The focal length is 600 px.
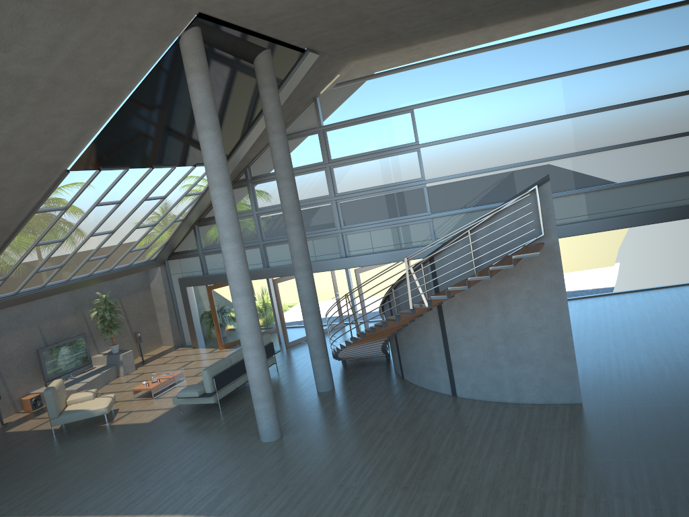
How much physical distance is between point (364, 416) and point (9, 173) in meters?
7.26

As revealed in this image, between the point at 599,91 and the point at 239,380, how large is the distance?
10.5m

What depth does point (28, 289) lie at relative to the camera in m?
14.4

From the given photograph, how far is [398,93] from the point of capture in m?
14.8

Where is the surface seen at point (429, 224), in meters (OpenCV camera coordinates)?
(2.15, -0.86, 15.07)

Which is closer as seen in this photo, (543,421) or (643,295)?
(543,421)

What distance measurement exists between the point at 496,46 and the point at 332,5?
17.5 feet

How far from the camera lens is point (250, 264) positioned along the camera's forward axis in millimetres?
17394

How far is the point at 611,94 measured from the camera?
13.7 m

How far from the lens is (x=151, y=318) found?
1984 centimetres

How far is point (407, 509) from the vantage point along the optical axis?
7284 millimetres

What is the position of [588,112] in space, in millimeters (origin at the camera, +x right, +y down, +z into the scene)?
(5634, -3365, 13783)

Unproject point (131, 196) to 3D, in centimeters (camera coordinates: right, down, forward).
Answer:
(-482, -141, 1352)

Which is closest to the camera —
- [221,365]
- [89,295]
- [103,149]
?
[103,149]

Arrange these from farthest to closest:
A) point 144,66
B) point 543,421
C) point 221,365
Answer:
1. point 221,365
2. point 144,66
3. point 543,421

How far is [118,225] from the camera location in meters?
14.5

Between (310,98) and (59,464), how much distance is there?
1007cm

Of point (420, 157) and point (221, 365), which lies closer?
point (221, 365)

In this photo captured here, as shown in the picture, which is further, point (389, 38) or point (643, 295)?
point (643, 295)

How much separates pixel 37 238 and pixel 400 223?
8.34 metres

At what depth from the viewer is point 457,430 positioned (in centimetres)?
927

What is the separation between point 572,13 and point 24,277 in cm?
1412

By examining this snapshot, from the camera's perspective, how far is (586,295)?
16.2m
